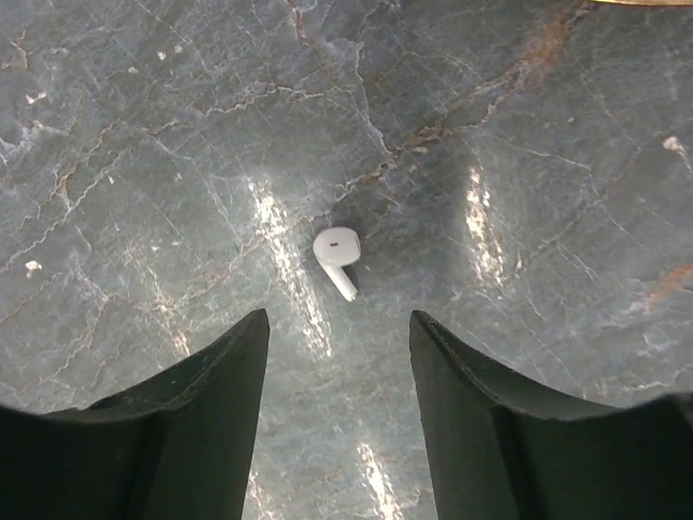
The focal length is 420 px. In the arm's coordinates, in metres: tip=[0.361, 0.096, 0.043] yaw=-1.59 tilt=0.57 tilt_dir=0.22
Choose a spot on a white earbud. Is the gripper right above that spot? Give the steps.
White earbud: pixel (337, 252)
Where the gripper would land: (348, 292)
Offset right in the picture ≈ -0.003 m
Offset up in the picture ≈ 0.019 m
Picture right, in the arm's axes = (cos(yaw), sin(yaw)) = (cos(-1.59), sin(-1.59)) = (-0.019, -1.000)
Picture up, in the arm's axes = (-sin(yaw), cos(yaw)) = (1.000, -0.019)
Move = offset right × picture right + offset up × picture up = -0.003 × (-0.019, -1.000) + 0.019 × (1.000, -0.019) = (0.019, 0.003) m
Goal = tip + move = (0.361, 0.096) + (0.019, 0.003) = (0.380, 0.099) m
Length of the move = √(0.019² + 0.003²) = 0.019 m
Lined up (within 0.02 m)? 0.019 < 0.02, so yes
